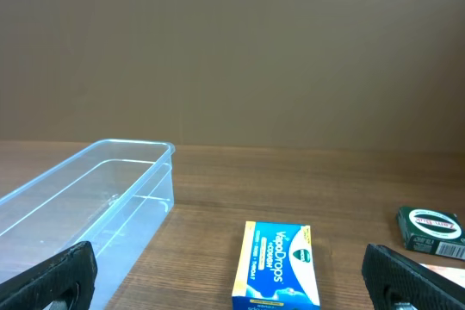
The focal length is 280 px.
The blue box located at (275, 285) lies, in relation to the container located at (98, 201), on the right side of it in the image.
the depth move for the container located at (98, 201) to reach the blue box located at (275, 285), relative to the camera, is closer
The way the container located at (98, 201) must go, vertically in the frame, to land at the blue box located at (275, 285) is down.
